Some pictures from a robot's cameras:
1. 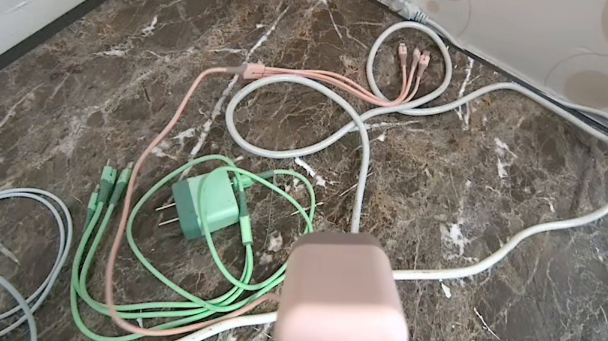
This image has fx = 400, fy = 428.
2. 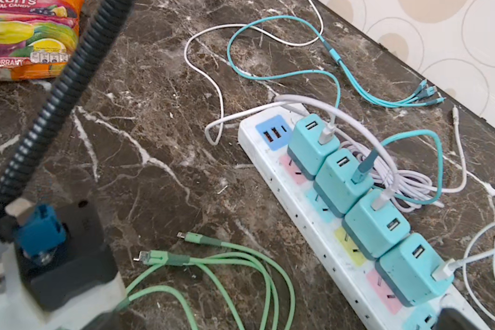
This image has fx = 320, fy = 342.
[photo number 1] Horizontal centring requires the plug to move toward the right.
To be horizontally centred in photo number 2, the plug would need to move left.
